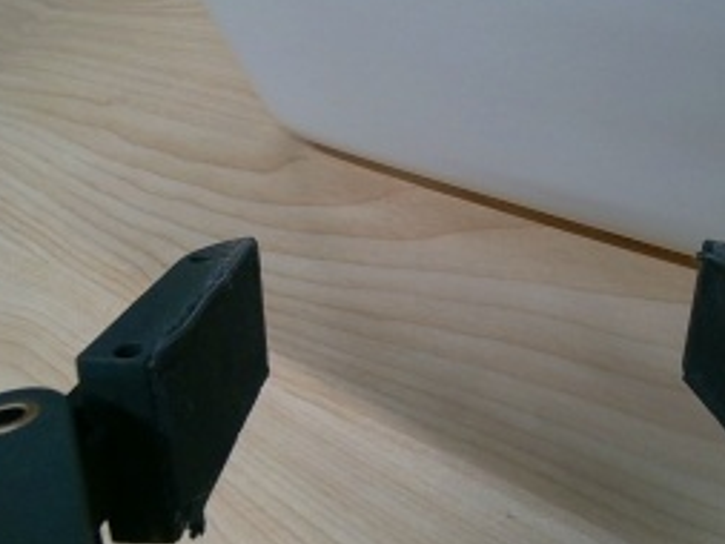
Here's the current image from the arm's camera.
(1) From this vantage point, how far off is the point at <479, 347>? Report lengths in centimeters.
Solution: 18
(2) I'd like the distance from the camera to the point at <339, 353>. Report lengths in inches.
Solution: 8
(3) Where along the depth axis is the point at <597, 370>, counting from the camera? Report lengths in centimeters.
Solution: 16
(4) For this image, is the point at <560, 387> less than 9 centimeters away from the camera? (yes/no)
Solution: No.
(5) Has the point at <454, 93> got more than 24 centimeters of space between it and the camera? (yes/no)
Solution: No.
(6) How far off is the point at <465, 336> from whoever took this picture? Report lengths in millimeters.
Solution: 184
